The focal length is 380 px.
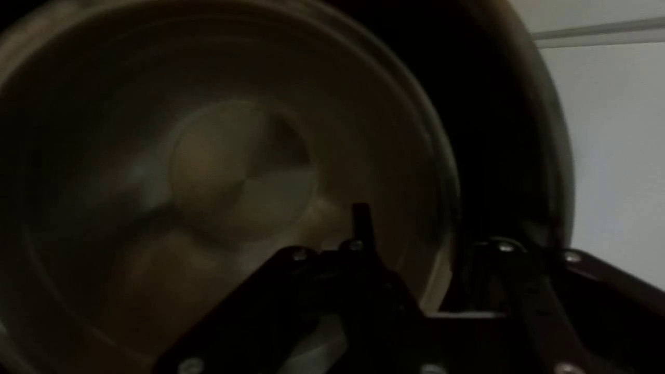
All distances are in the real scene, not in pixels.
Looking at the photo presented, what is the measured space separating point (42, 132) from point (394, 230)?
0.506 ft

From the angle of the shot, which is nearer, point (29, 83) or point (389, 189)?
point (29, 83)

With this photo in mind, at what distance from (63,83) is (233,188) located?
0.09 m

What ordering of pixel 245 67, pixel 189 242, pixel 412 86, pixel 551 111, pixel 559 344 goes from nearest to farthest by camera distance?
pixel 559 344
pixel 551 111
pixel 412 86
pixel 245 67
pixel 189 242

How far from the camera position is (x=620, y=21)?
0.36 m

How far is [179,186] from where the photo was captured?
19.7 cm

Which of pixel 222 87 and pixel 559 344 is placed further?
pixel 222 87

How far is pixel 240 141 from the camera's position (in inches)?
7.68

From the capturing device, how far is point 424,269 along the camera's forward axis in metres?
0.17

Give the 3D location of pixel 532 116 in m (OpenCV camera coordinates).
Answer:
(0.063, -0.023, 0.123)

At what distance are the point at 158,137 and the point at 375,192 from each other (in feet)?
0.36

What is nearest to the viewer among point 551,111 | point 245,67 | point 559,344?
point 559,344

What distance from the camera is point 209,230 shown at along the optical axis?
0.20 metres

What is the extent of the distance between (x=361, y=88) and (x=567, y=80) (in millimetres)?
324

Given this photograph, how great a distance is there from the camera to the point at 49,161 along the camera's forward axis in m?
0.16

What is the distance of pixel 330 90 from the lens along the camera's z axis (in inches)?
6.96

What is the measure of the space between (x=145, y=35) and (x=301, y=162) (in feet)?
0.30

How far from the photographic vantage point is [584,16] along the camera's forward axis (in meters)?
0.41

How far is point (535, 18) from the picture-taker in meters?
0.49

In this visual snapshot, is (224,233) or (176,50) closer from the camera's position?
(176,50)

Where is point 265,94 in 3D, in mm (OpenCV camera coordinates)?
(-35, -46, 188)

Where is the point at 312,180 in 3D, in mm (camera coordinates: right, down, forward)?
(-13, -4, 205)

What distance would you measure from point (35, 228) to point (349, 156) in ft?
0.47
